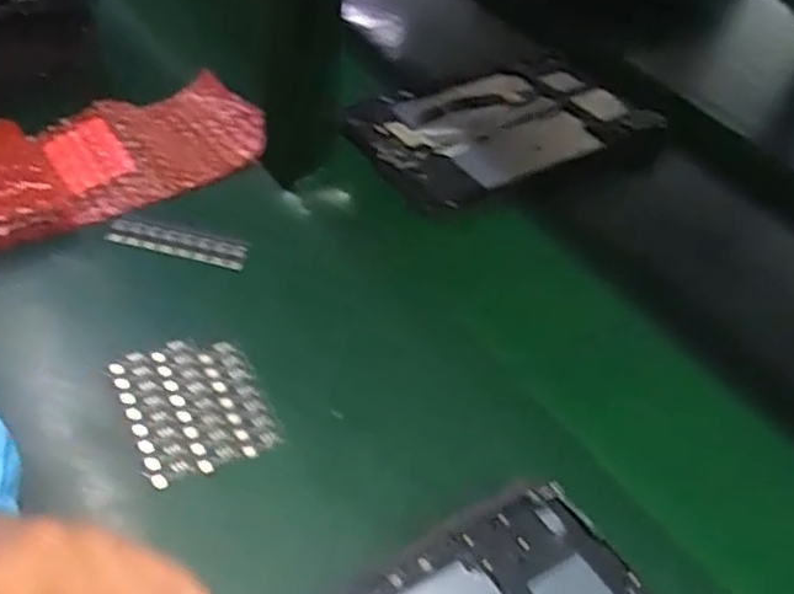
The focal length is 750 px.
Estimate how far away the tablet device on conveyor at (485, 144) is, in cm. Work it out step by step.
Opposite edges: (379, 171), (654, 112)
Real size ≈ 22.9 cm
Size in pixels = sqrt((654 - 379)^2 + (171 - 112)^2) = 281 px
Distance from the camera = focal length * real size / size in pixels = 750 * 22.9 / 281 = 61.1 cm
